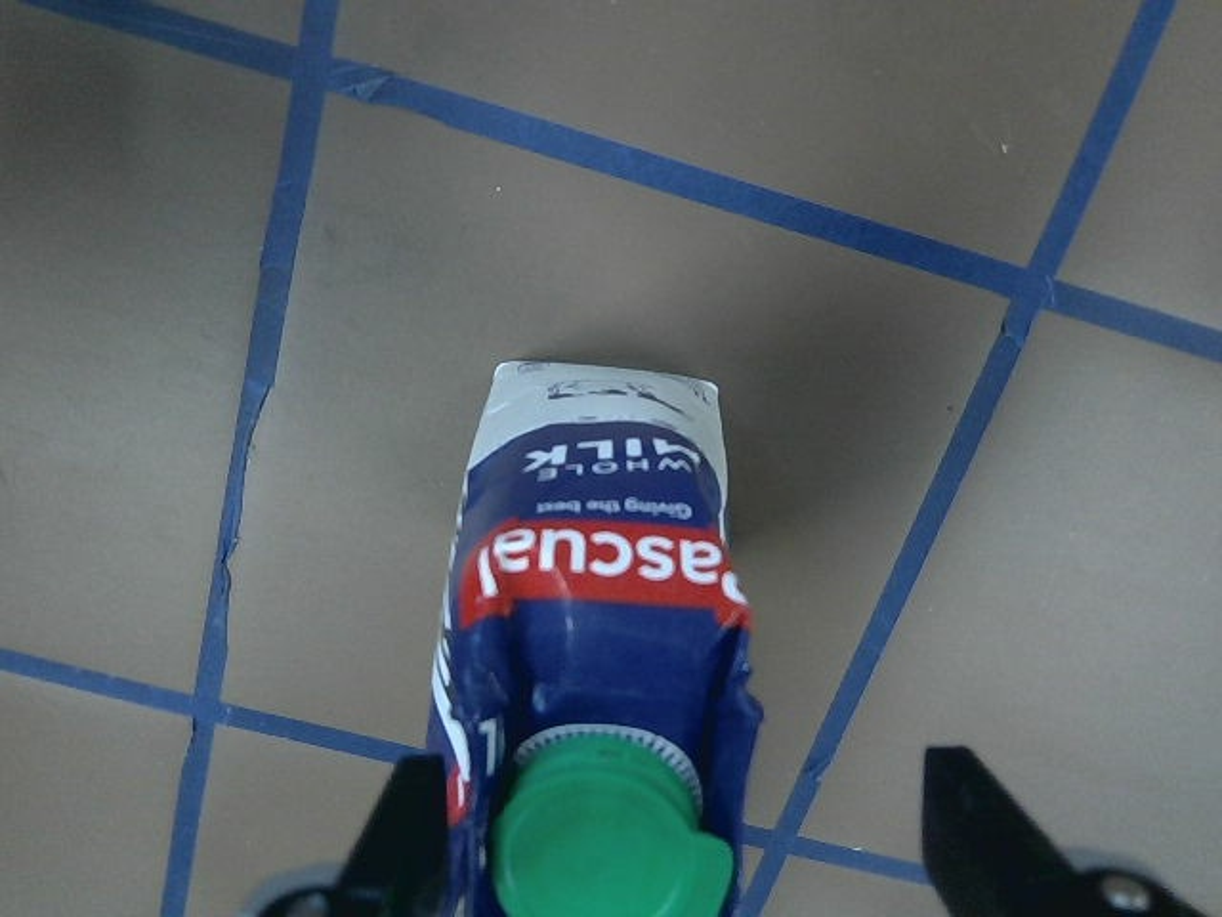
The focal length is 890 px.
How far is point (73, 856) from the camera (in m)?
0.370
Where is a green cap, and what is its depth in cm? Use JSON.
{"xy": [596, 835], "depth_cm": 12.7}
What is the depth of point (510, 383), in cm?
26.7
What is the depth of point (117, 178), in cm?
27.6
